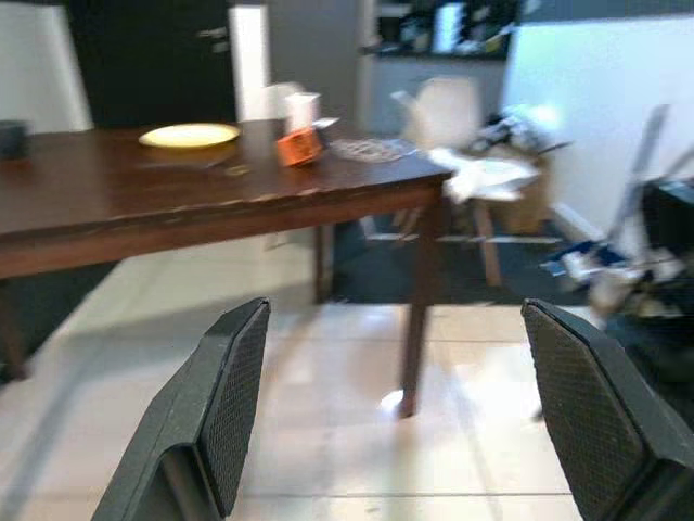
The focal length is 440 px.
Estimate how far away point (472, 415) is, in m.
1.090
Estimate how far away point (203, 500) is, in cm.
7.0
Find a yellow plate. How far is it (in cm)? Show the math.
Location: (193, 135)
Edges: (141, 136), (238, 136)
Apparent span = 238 - 141 = 97 px
True span: about 20.7 cm
Depth = focal length * true span / apparent span = 440 * 20.7 / 97 = 93.9 cm
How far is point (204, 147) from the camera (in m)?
0.894
